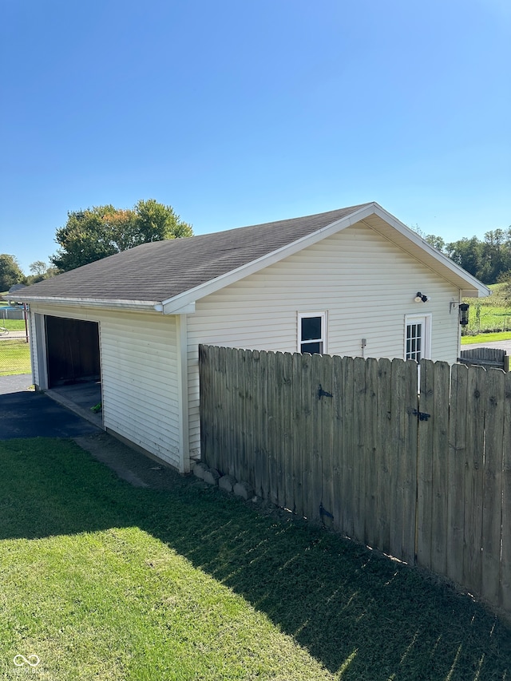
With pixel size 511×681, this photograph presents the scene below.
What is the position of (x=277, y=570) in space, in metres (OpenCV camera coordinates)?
(0.21, 2.15, 4.23)

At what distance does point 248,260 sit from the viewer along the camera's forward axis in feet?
23.6

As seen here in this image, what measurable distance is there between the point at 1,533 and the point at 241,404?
3.13 metres

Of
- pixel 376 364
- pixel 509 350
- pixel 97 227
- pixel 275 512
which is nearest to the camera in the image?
pixel 376 364

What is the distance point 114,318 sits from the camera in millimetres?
8992

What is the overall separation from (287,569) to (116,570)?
1627mm

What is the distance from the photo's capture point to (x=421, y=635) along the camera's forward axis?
3.28 meters

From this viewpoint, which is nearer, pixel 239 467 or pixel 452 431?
pixel 452 431

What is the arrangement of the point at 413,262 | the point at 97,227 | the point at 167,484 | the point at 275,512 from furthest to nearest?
the point at 97,227
the point at 413,262
the point at 167,484
the point at 275,512

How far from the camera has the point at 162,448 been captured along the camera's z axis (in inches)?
298

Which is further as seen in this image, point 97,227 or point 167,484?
point 97,227

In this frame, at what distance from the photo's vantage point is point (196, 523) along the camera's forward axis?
5.32m

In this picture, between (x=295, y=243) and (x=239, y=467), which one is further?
(x=295, y=243)

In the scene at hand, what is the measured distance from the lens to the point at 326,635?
10.9ft

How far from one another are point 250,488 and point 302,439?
130cm

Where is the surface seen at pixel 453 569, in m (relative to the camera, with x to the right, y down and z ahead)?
(1.65, 1.92, 3.80)

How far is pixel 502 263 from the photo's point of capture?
7238cm

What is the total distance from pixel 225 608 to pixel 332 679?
1.06 m

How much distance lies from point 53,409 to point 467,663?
11.3 meters

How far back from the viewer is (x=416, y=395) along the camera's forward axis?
159 inches

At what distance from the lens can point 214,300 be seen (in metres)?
7.21

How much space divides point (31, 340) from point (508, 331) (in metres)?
35.0

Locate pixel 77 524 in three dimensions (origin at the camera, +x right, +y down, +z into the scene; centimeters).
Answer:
(-210, 216, 533)
